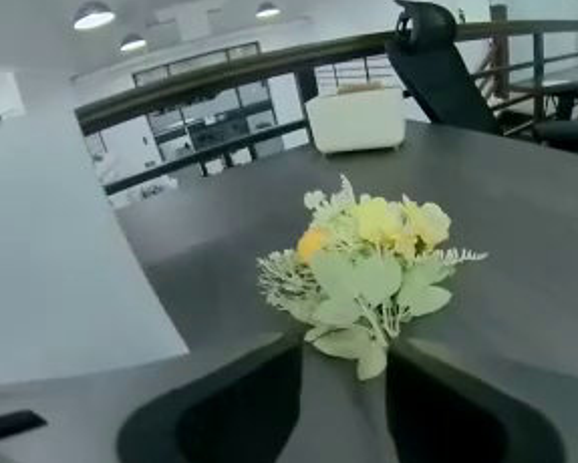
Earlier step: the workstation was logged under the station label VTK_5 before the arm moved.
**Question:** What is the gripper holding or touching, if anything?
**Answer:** Nothing that can be clearly seen

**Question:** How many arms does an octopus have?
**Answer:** An octopus has eight arms.

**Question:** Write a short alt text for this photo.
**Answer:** A wrist camera view of a robot gripper facing a small bunch of yellow and orange flowers on a dark table in an office-like room.

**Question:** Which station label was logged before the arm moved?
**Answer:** The station label logged was VTK_5.

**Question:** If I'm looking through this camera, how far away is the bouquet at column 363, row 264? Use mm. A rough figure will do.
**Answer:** Around 227 mm

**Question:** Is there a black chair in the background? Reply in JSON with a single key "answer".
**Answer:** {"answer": "yes"}

